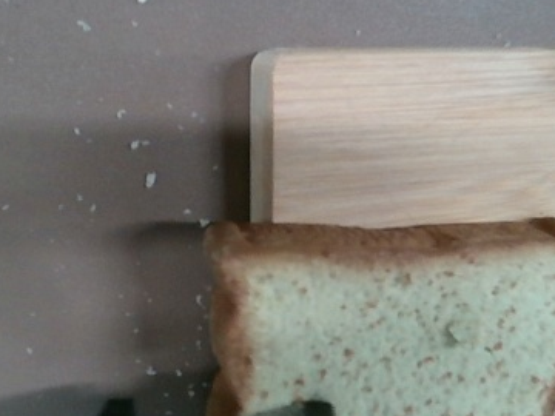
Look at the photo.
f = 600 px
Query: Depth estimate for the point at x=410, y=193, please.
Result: 16.8 cm
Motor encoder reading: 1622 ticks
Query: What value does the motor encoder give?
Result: 1622 ticks
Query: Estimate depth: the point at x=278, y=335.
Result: 14.2 cm
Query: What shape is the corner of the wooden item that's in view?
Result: It is a slightly rounded right angle.
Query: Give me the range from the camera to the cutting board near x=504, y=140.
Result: 17.4 cm
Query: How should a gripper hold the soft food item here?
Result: Gently, without squashing it.
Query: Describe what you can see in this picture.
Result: A piece of bread with a brown crust lies beside or over a pale wooden board on a brownish-grey surface scattered with crumbs.
